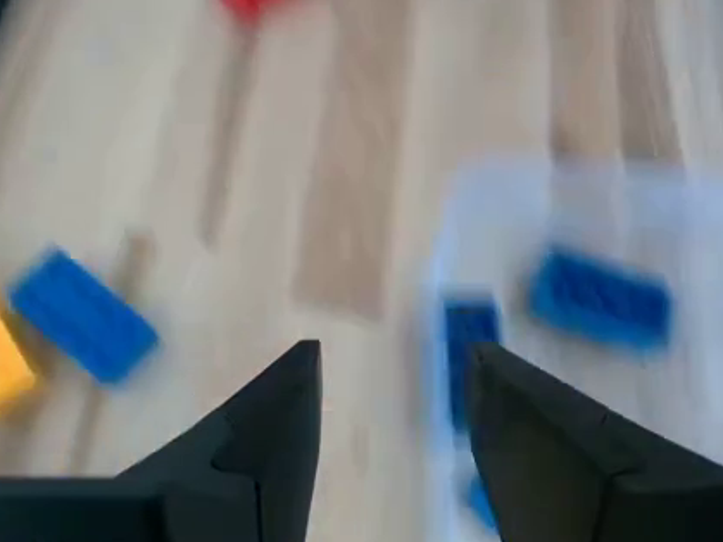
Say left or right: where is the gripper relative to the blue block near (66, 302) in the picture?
right
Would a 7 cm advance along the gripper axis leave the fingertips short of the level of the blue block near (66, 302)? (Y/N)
Y
